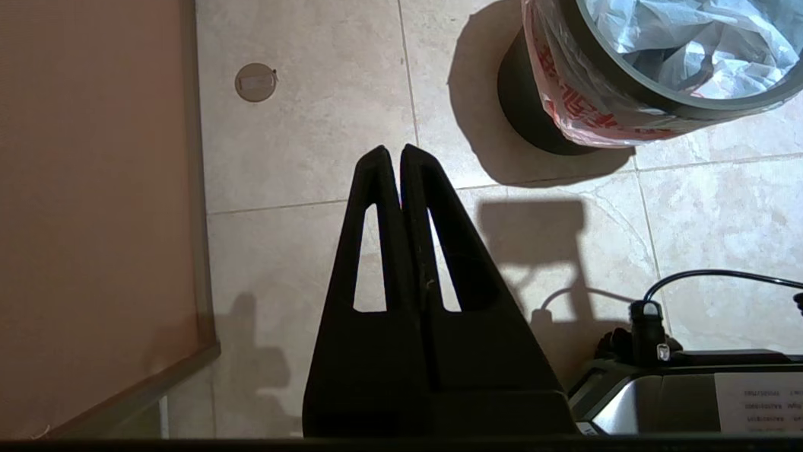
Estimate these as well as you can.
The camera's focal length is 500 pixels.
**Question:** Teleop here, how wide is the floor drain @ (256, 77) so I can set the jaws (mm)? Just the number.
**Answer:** 59

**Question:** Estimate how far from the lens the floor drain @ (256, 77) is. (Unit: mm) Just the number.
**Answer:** 723

